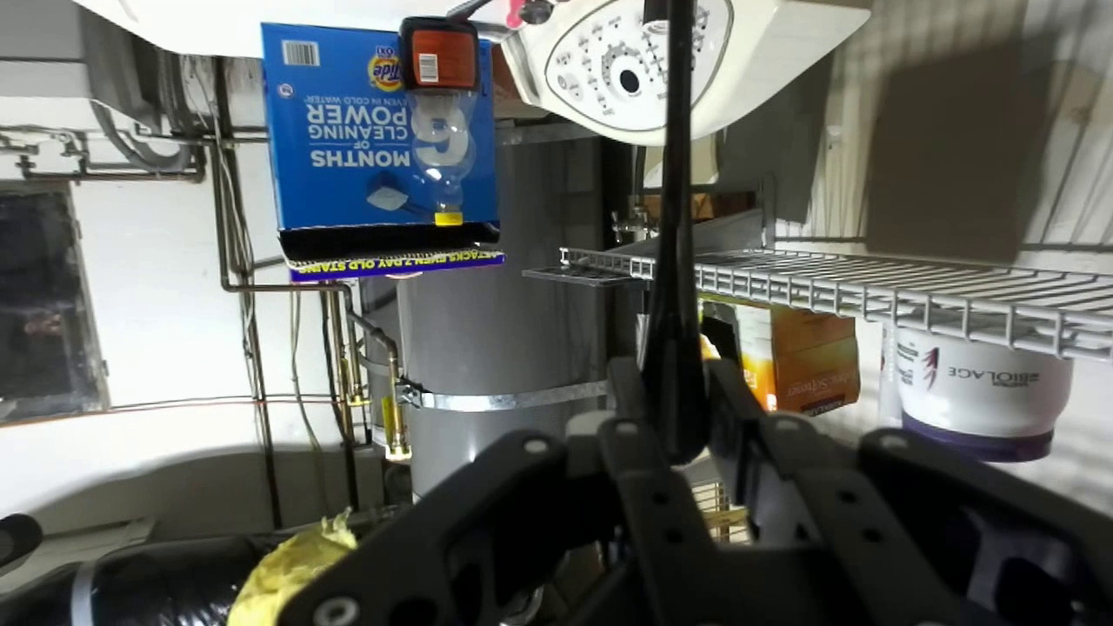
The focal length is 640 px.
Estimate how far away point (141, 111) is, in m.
1.89
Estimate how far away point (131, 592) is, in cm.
163.3
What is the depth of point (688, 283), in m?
0.16
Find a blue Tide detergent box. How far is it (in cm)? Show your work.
Pixel: (380, 149)
Endpoints: (271, 153), (494, 138)
Size in pixels = √((494 - 271)² + (153 - 138)²) = 224 px
Physical size ≈ 29.1 cm
Distance from the camera = focal length × physical size / size in pixels = 640 × 29.1 / 224 = 83.1 cm
